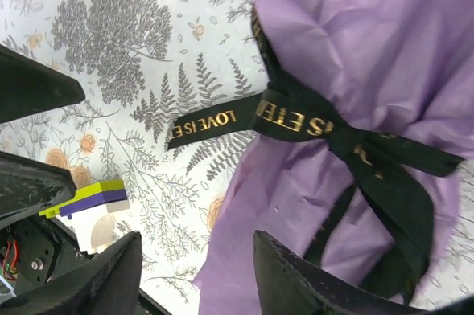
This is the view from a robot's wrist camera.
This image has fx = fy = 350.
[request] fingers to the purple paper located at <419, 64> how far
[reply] 143 millimetres
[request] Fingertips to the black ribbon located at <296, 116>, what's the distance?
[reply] 88 millimetres
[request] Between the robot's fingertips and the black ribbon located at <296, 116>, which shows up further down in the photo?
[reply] the robot's fingertips
